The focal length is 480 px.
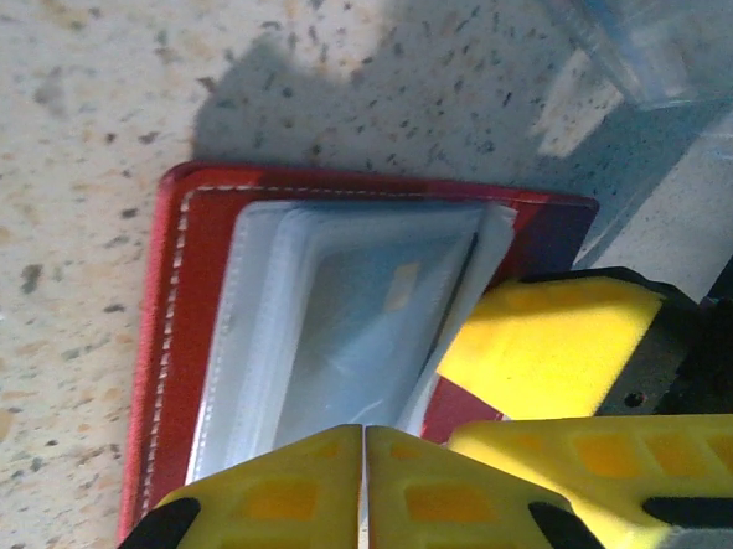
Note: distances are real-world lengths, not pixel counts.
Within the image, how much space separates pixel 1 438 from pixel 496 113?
4.57 inches

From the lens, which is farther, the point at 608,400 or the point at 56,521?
the point at 608,400

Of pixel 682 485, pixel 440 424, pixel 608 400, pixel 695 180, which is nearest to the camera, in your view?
pixel 682 485

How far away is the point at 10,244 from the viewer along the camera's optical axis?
6.0cm

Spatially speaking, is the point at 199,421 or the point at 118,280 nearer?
the point at 118,280

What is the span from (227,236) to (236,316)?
0.052 feet

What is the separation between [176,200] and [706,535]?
3.79 inches

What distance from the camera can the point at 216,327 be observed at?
0.278 ft

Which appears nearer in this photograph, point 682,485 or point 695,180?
point 682,485

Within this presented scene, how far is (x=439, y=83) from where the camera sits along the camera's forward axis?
9.8cm

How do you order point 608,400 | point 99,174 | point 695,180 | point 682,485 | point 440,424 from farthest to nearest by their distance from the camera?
point 695,180, point 440,424, point 608,400, point 682,485, point 99,174

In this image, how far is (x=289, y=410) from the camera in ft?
0.343

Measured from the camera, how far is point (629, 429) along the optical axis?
0.095m

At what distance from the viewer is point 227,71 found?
0.224 ft

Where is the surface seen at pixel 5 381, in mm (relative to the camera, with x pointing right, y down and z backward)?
(-52, 15, -68)

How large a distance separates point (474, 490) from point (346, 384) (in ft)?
0.174

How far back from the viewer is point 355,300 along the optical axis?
0.103 metres

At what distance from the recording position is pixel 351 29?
78mm

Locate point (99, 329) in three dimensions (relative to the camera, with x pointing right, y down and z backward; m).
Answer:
(-0.041, 0.008, -0.074)

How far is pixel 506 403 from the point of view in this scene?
148 millimetres

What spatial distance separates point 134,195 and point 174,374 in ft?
0.109

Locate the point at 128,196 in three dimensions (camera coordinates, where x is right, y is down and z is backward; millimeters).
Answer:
(-34, -11, -67)

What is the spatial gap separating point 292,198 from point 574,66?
3.68 inches
